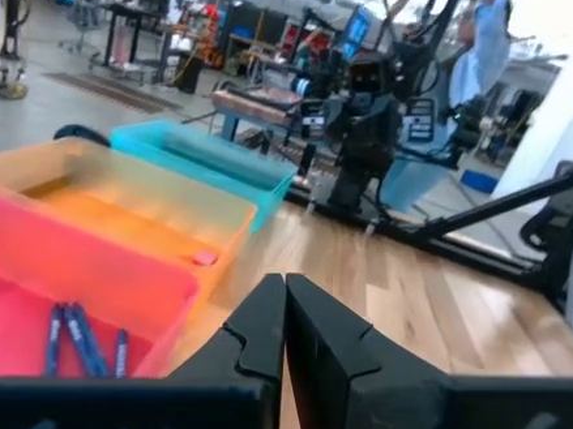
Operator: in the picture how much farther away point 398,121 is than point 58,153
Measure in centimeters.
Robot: 11.4
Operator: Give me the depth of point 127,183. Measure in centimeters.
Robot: 51.7
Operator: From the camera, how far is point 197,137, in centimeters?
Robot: 76.1
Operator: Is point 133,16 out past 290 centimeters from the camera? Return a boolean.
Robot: true
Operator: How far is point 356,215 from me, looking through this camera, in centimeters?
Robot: 72.8
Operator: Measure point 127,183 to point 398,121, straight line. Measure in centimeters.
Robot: 37.3
